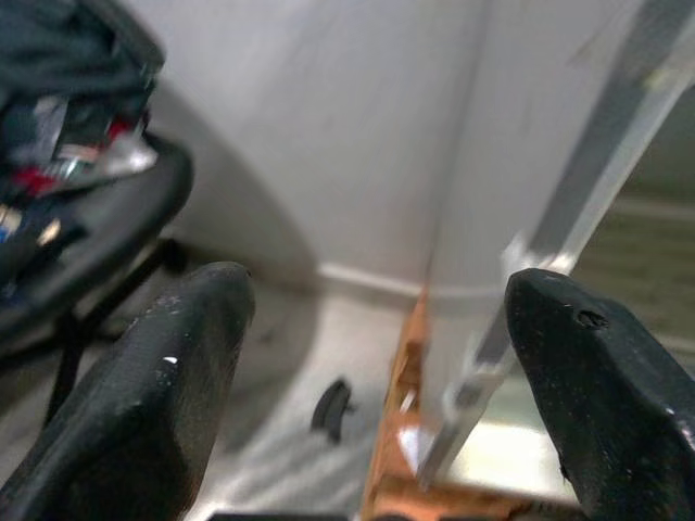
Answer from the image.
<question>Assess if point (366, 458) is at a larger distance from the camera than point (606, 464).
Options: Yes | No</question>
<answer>Yes</answer>
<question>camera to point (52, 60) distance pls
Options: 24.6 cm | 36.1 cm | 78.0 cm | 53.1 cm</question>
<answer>53.1 cm</answer>
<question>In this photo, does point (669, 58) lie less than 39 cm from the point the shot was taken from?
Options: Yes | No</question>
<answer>Yes</answer>
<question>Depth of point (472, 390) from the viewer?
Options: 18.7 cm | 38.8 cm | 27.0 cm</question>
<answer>38.8 cm</answer>
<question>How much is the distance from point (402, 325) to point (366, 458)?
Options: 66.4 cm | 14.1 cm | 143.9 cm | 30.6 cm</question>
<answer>30.6 cm</answer>
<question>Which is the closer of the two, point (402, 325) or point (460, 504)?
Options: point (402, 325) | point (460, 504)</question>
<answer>point (460, 504)</answer>
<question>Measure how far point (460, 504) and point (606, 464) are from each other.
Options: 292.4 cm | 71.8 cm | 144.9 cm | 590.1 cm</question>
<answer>71.8 cm</answer>
